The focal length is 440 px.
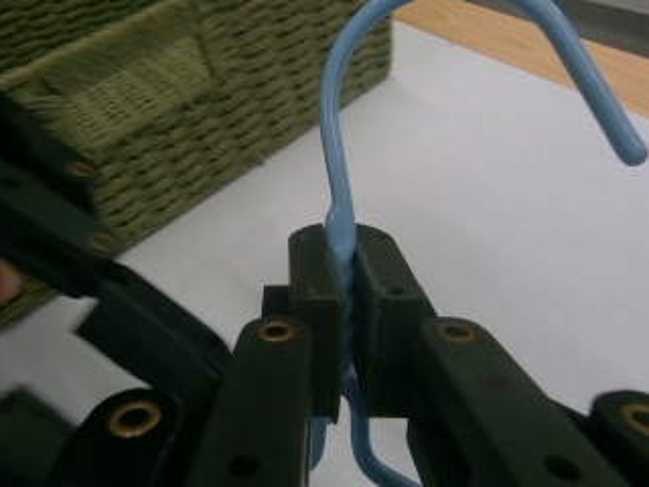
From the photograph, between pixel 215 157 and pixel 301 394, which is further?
pixel 215 157

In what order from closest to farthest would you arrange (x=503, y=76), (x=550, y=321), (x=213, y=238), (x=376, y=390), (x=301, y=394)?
1. (x=301, y=394)
2. (x=376, y=390)
3. (x=550, y=321)
4. (x=213, y=238)
5. (x=503, y=76)

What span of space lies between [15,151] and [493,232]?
23.2cm

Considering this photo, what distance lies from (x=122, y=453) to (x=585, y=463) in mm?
51

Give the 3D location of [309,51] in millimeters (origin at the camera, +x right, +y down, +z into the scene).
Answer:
(-10, -127, 292)

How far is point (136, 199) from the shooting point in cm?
26.1

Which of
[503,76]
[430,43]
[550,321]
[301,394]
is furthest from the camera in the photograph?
[430,43]

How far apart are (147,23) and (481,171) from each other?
0.697 feet

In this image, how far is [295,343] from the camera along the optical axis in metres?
0.069

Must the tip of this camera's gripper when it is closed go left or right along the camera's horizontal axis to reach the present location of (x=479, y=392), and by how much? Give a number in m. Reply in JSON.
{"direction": "right", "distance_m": 0.019}

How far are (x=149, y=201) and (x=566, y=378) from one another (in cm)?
24.2

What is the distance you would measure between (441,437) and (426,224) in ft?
0.680

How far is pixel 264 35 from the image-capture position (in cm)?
26.5

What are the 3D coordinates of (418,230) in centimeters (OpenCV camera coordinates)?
(5.5, -0.8, 26.4)

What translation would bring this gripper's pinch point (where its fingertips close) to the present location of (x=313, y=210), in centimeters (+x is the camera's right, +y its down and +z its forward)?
(-0.9, -2.8, 16.8)

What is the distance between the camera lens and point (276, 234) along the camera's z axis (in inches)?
10.67

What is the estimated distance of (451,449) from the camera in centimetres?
6.4

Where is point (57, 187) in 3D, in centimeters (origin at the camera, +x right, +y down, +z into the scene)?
(-7.2, -1.5, 11.4)

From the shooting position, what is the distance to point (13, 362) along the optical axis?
0.762 ft

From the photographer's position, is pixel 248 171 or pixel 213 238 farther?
pixel 248 171

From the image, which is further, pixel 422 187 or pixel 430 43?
pixel 430 43

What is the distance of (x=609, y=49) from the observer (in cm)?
38.2

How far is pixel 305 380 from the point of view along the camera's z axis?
6.1 cm

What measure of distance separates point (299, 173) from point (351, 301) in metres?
0.218

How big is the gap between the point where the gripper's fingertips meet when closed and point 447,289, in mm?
143

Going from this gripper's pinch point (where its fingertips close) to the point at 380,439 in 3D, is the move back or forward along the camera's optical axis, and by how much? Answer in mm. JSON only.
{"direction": "forward", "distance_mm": 85}

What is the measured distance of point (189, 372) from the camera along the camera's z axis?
0.109 m
